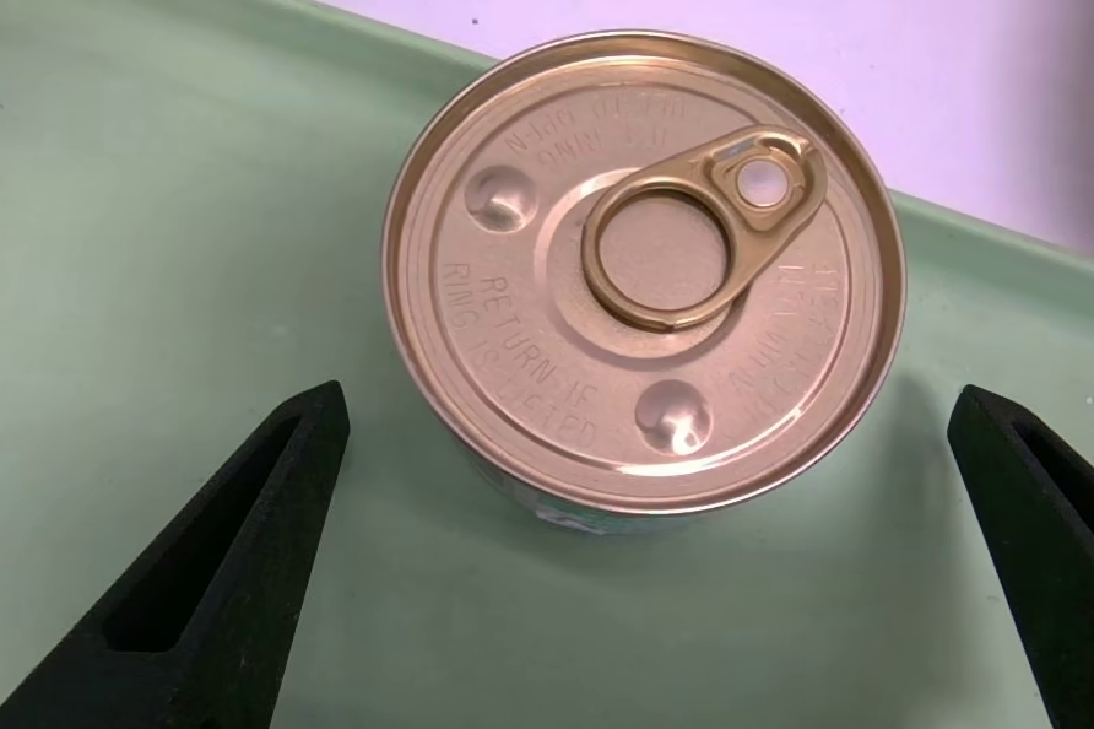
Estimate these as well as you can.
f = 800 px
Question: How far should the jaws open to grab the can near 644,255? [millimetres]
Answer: 67

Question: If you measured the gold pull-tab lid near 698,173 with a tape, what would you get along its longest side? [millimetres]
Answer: 33

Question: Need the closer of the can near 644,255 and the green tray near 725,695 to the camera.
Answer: can

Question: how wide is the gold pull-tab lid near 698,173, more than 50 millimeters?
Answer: No

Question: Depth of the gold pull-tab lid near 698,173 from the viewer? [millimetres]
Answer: 102

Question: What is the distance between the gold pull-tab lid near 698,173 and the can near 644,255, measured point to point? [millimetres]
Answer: 13

